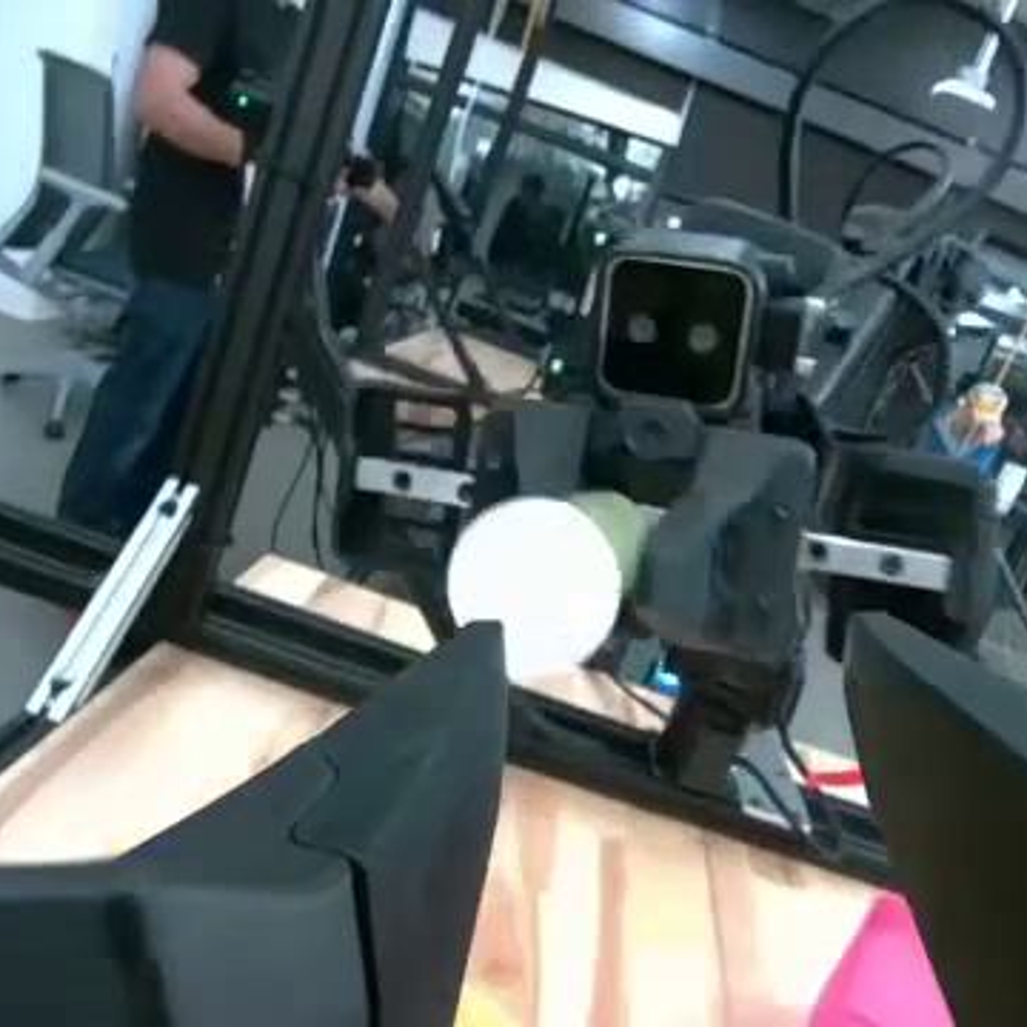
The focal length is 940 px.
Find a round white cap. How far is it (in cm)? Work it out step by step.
Pixel: (534, 569)
Endpoints: (476, 520), (597, 649)
Size in pixels = √((597 − 476)² + (649 − 520)²) = 177 px
True size ≈ 2.8 cm
Depth = focal length × true size / size in pixels = 940 × 2.8 / 177 = 14.9 cm
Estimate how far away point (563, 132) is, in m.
4.44
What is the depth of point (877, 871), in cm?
62.7
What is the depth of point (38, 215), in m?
2.84
